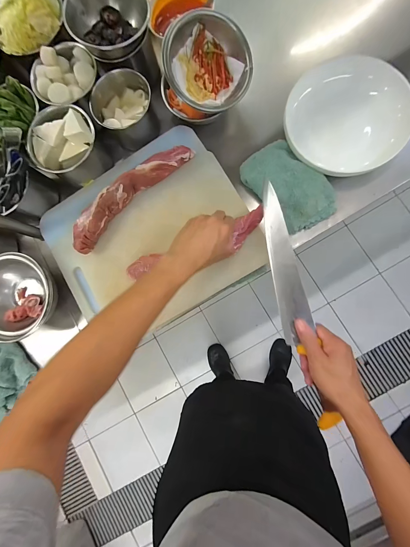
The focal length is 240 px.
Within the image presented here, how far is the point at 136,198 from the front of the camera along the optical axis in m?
0.498

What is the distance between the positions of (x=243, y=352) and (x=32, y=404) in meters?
1.189

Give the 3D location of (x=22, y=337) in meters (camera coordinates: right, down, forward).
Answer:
(-0.347, 0.121, 0.461)

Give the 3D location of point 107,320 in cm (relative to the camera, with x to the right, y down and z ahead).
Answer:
(-11.6, 5.6, 28.9)

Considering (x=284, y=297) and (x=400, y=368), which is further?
(x=400, y=368)

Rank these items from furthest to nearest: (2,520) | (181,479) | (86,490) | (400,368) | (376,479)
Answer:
(86,490) > (400,368) > (181,479) > (376,479) > (2,520)

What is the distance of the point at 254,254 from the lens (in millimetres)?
476

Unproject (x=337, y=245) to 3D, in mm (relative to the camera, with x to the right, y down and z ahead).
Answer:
(711, -151, 1306)

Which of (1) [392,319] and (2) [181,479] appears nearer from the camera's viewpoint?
(2) [181,479]

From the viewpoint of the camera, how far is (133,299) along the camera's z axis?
30.9cm

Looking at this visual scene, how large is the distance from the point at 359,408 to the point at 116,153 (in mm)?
674

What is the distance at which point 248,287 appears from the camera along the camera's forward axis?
4.240 ft

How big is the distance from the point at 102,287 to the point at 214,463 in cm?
46.4

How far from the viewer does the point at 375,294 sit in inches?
50.53

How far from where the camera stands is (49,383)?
25.2 centimetres

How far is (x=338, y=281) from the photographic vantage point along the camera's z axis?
4.300ft

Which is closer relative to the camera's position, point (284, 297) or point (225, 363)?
point (284, 297)

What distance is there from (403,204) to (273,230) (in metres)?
1.339

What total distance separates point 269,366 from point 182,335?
501 mm

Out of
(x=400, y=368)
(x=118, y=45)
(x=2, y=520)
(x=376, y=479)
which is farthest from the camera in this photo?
(x=400, y=368)

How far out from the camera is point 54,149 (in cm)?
47.4

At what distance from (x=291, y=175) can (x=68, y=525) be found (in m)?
2.034

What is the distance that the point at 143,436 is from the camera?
4.488 feet
